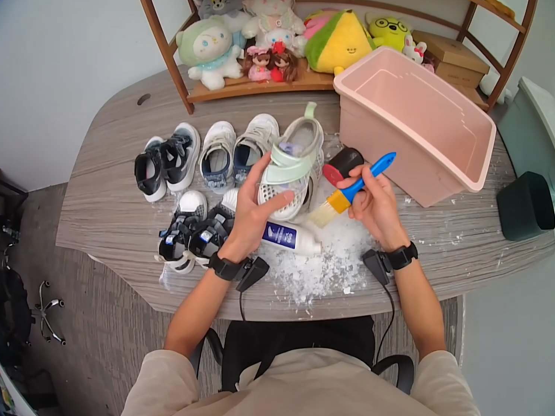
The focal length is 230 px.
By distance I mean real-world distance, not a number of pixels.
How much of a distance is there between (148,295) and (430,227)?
2.131 ft

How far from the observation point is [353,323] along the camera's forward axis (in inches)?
22.15

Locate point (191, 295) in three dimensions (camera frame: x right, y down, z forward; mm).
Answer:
(-151, 152, 357)

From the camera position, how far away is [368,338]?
1.881ft

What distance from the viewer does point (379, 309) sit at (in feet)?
1.277

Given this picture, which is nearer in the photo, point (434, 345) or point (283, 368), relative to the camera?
point (434, 345)

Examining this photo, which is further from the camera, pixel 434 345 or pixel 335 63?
pixel 335 63

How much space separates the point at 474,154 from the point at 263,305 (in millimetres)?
538

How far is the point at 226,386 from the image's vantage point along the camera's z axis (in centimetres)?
55.5

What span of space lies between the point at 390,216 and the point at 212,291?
318 mm

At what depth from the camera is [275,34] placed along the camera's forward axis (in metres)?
0.484

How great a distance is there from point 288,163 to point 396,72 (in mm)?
371

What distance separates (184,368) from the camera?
10.64 inches

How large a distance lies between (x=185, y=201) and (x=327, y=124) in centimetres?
37.8

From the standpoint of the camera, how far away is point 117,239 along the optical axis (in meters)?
0.482

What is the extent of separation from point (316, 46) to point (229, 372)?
0.951 meters

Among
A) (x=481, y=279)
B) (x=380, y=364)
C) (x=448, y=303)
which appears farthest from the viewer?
(x=448, y=303)

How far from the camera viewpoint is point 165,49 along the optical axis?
0.396 metres

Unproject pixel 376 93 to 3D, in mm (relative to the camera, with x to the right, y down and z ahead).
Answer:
(256, -299, 500)

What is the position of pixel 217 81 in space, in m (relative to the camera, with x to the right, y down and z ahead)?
(-0.162, -0.337, 0.528)

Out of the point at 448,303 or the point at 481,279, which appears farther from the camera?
the point at 448,303

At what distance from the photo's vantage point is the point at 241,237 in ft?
1.097

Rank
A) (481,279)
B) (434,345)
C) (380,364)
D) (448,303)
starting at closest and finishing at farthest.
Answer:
1. (434,345)
2. (481,279)
3. (380,364)
4. (448,303)
